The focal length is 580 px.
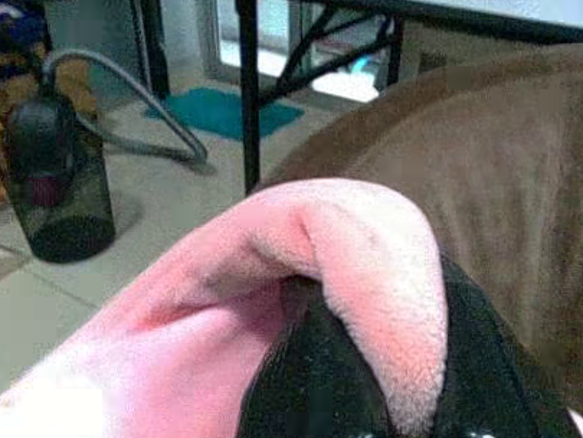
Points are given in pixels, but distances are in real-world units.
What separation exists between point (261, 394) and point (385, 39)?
1.401m

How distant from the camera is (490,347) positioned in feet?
0.205

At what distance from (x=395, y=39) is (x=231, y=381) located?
141.0cm

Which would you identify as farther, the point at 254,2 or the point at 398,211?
the point at 254,2

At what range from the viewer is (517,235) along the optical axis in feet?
1.730

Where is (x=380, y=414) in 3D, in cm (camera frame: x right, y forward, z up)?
(0.9, 6.0, -2.0)

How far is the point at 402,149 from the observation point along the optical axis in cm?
51.5

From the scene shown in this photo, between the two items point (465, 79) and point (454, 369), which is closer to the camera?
point (454, 369)

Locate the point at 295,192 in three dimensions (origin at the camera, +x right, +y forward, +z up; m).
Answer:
(0.001, 0.088, 0.004)

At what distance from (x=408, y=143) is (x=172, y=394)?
44.6cm

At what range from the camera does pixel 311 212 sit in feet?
0.269

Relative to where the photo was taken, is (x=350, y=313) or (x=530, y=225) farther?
(x=530, y=225)

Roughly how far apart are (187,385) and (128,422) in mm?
12

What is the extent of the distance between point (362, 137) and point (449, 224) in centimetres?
11.2

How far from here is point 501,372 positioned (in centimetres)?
6.1

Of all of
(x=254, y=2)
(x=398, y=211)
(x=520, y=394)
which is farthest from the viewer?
(x=254, y=2)

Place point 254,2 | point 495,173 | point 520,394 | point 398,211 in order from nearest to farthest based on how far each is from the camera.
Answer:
point 520,394 → point 398,211 → point 495,173 → point 254,2

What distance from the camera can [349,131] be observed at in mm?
537

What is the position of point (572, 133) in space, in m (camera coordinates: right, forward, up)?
(0.260, 0.519, 0.079)

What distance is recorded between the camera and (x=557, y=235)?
522mm

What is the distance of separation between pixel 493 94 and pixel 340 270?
0.517m

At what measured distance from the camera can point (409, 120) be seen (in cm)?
52.8

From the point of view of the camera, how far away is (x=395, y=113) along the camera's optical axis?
0.537 metres
